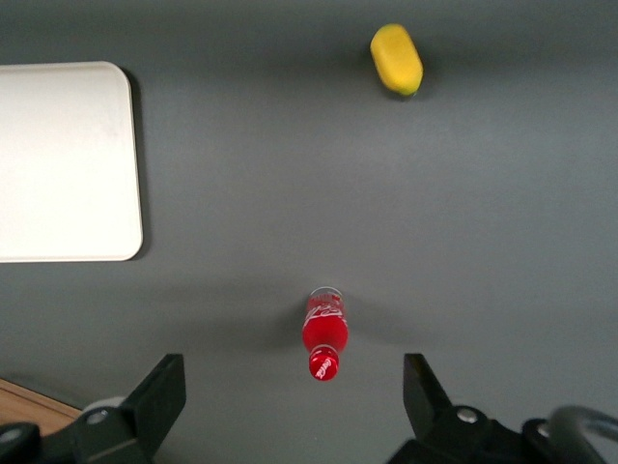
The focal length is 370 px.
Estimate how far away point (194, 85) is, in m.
0.495
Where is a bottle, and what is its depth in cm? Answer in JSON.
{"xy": [324, 329], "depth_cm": 39.7}
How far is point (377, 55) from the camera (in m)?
0.450
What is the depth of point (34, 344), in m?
0.551
